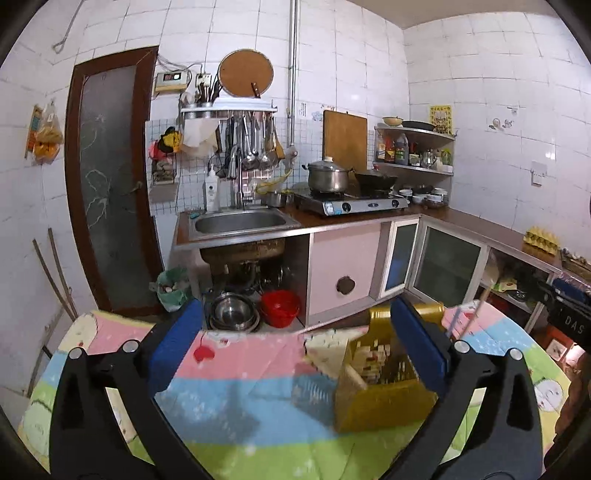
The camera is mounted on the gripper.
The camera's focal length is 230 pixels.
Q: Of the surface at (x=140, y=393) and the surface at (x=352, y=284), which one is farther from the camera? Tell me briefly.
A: The surface at (x=352, y=284) is farther.
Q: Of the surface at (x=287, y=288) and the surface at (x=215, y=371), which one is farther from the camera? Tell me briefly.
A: The surface at (x=287, y=288) is farther.
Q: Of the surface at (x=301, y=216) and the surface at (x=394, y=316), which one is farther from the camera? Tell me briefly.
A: The surface at (x=301, y=216) is farther.
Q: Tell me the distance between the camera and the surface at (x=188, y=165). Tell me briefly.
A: It's roughly 1.26 m from the lens.
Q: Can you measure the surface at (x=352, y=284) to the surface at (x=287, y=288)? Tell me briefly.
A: About 0.42 m, straight-line.
